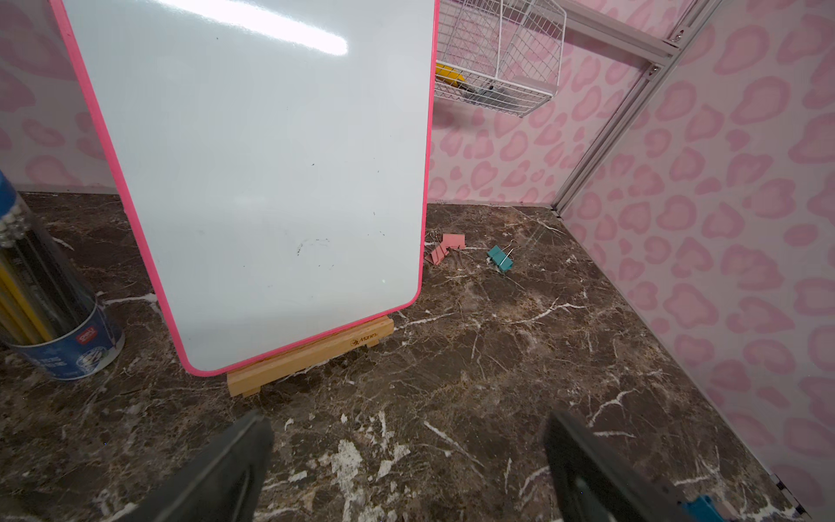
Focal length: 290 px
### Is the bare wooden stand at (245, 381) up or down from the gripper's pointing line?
down

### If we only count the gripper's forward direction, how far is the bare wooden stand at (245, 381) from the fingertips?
14.8 centimeters

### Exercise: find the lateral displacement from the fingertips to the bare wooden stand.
left: 16.4 centimeters

